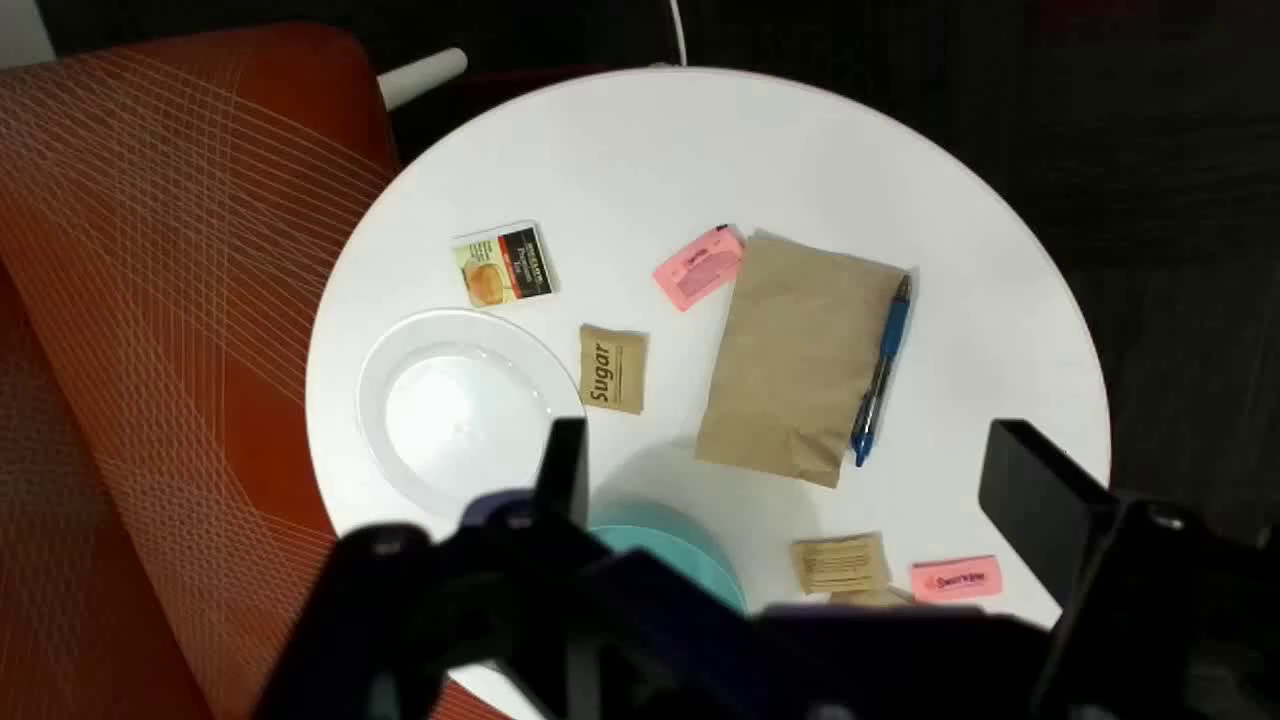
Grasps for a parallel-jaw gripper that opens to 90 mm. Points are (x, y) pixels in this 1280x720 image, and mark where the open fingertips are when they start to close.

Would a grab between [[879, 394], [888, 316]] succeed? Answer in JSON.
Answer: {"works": false, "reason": "too_narrow"}

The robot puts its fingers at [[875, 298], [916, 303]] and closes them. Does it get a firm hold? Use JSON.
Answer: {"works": true}

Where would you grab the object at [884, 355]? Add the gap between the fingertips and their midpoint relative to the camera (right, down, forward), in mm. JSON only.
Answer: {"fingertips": [[861, 338], [911, 346]], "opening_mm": 32, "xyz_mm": [156, -14, 478]}

